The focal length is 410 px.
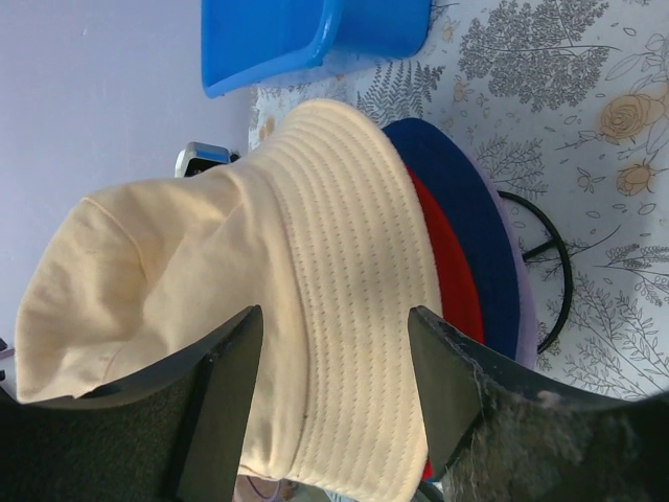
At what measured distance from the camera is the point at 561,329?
0.293 meters

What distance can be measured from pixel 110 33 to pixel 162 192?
26.98 inches

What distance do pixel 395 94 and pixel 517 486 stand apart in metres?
0.425

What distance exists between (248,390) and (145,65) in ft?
2.662

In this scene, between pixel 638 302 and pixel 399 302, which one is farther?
pixel 638 302

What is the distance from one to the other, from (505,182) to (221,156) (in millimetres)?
267

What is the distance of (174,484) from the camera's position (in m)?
0.071

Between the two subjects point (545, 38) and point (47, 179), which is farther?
point (47, 179)

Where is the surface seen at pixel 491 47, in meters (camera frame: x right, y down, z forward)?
(0.125, -0.169, 0.329)

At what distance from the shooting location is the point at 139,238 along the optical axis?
0.686 feet

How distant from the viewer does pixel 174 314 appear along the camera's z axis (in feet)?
0.637

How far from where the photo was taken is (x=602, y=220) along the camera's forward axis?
0.871 feet

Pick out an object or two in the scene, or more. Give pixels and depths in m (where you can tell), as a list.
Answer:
- beige hat [261,292]: 0.186 m
- navy hat [470,199]: 0.207 m
- black wire stand [568,277]
- red hat [450,261]: 0.188 m

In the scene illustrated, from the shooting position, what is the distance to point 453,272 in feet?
0.616

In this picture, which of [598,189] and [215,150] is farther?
[215,150]

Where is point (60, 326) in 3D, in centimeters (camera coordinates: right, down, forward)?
(-14.1, 3.6, 20.5)

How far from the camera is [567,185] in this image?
28.4 cm

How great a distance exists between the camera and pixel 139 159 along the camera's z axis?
783mm
